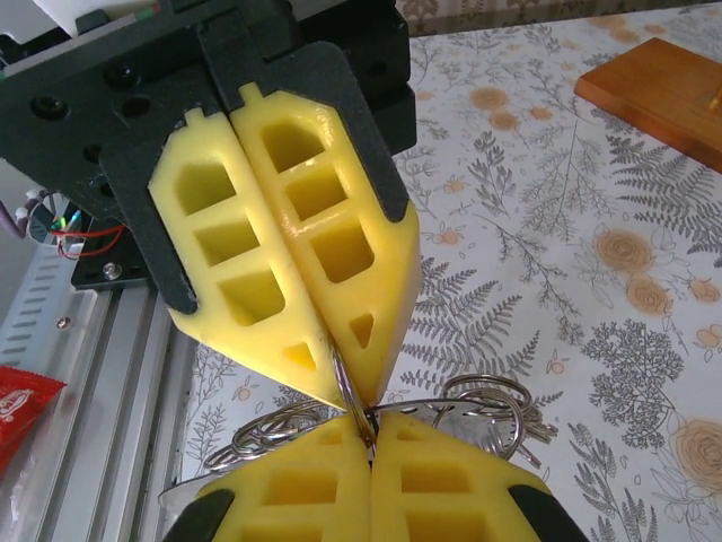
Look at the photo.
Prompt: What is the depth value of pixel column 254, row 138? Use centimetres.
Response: 8.7 centimetres from the camera.

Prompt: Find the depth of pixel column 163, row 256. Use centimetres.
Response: I'd estimate 8.6 centimetres.

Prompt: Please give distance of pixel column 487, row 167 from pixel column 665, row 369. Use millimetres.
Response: Approximately 212 millimetres.

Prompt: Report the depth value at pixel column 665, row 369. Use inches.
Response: 10.8 inches or so.

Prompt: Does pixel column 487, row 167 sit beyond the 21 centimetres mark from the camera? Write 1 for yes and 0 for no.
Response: 1

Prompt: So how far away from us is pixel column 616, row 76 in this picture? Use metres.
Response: Its depth is about 0.433 metres.

